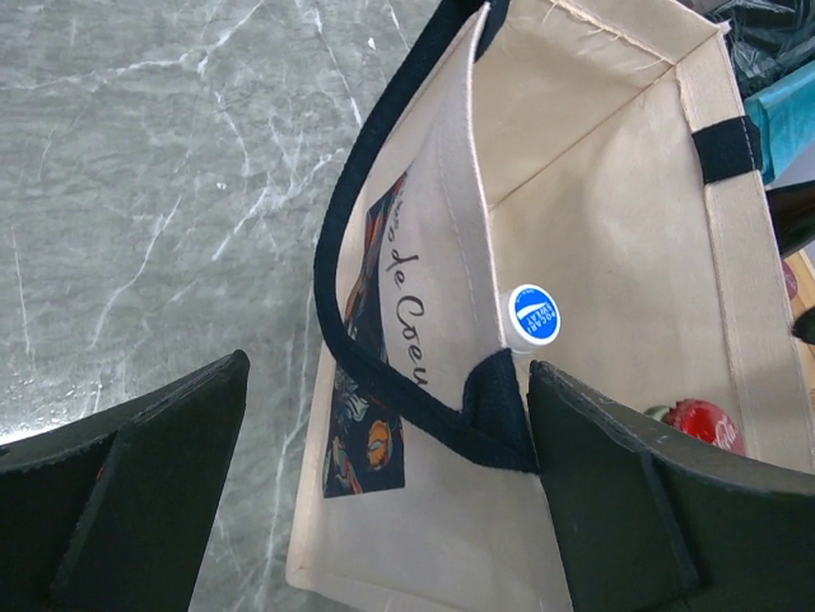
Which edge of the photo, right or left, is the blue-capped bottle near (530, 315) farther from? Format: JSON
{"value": "left"}

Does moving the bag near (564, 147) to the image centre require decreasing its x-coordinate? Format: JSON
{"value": "yes"}

